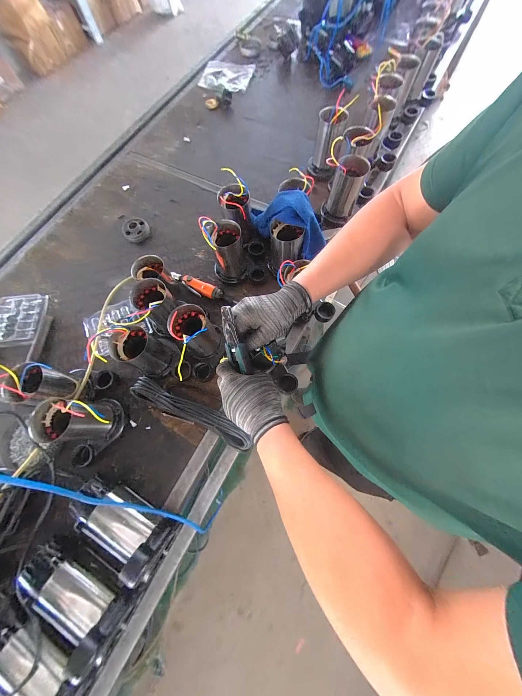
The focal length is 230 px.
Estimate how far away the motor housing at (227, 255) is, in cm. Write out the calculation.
Edge pixels: (227, 219), (232, 284)
Physical size parallel to the image plane ≈ 19.9 cm
Size in pixels = √((232 - 227)² + (284 - 219)²) = 65 px
Distance from the camera = focal length · physical size / size in pixels = 230 · 19.9 / 65 = 70.4 cm
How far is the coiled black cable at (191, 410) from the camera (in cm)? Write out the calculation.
Edge pixels: (134, 384), (252, 444)
Physical size parallel to the image plane ≈ 35.6 cm
Size in pixels = √((252 - 134)² + (444 - 384)²) = 132 px
Distance from the camera = focal length · physical size / size in pixels = 230 · 35.6 / 132 = 62.0 cm
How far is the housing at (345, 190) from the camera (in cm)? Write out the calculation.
Edge pixels: (358, 155), (331, 225)
Physical size parallel to the image plane ≈ 24.2 cm
Size in pixels = √((358 - 331)² + (225 - 155)²) = 75 px
Distance from the camera = focal length · physical size / size in pixels = 230 · 24.2 / 75 = 74.2 cm
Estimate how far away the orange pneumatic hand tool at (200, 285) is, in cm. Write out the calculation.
Edge pixels: (171, 276), (223, 297)
Physical size parallel to the image plane ≈ 18.4 cm
Size in pixels = √((223 - 171)² + (297 - 276)²) = 56 px
Distance from the camera = focal length · physical size / size in pixels = 230 · 18.4 / 56 = 75.6 cm
